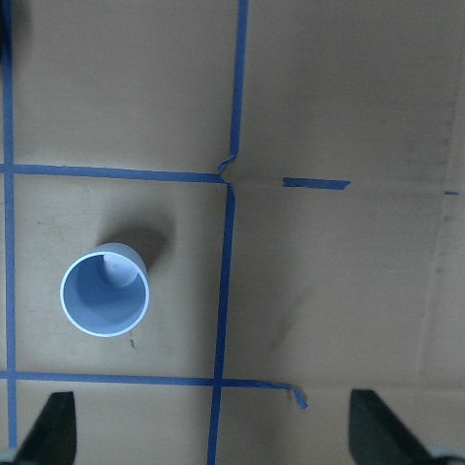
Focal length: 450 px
Is the cup @ 105,286 at a distance of less than 0.2 metres from the tips of the gripper fingers?
A) No
B) Yes

A

